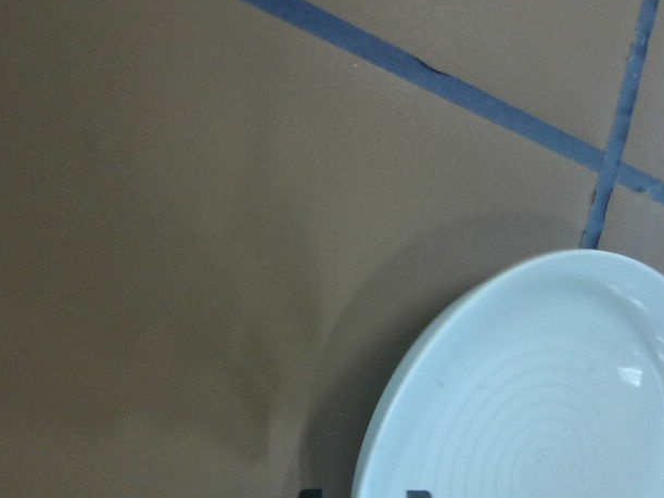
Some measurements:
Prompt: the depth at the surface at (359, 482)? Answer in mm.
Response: roughly 174 mm

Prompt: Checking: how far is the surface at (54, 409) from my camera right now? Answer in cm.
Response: roughly 15.2 cm

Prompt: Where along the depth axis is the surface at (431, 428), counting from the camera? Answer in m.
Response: roughly 0.189 m

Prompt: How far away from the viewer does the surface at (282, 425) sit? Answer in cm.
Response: roughly 17.5 cm

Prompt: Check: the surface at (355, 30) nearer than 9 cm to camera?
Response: no

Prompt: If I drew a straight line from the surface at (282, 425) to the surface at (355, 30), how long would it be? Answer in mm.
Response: roughly 142 mm

